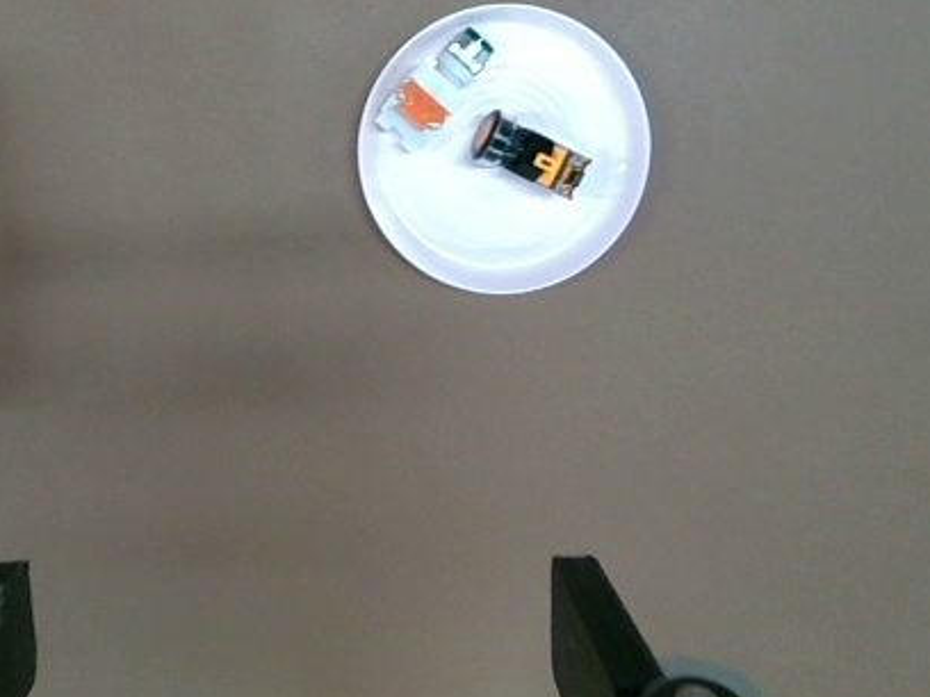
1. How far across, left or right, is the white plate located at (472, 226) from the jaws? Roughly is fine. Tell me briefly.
From here, 10cm to the right.
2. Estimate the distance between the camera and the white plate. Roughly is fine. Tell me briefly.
Approximately 59cm.
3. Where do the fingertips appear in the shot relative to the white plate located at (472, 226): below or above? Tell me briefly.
In the shot, the fingertips are below the white plate located at (472, 226).
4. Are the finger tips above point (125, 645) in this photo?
Yes.
